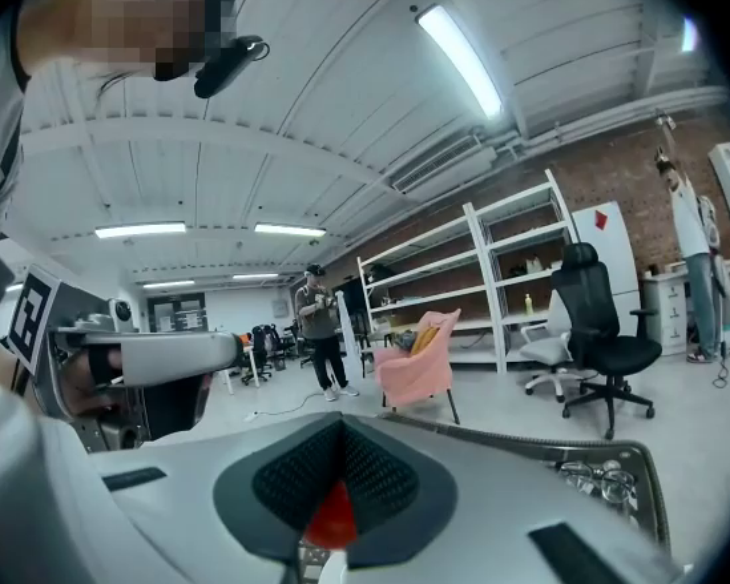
| estimated depth of the surface at 443,205 | 2.77 meters |
| the surface at 337,144 z distance from camera | 1.82 meters |
| farther from lens, the surface at 220,139 or the surface at 255,310 | The surface at 255,310 |
| the surface at 443,205 to the surface at 220,139 straight line | 2.78 meters |
| less depth (the surface at 325,260 vs the surface at 456,386) | The surface at 456,386 |
| true distance the surface at 325,260 to the surface at 456,386 | 3.98 meters |
| estimated depth of the surface at 466,218 | 2.06 meters |
| distance between the surface at 337,144 and the surface at 466,218 | 1.57 meters |
